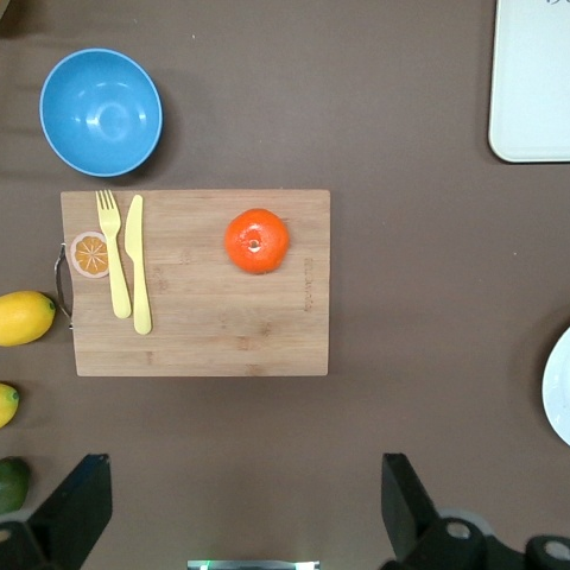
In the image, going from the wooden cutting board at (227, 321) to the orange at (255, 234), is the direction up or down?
up

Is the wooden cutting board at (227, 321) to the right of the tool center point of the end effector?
no

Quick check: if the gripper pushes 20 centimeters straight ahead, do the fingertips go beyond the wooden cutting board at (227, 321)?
no

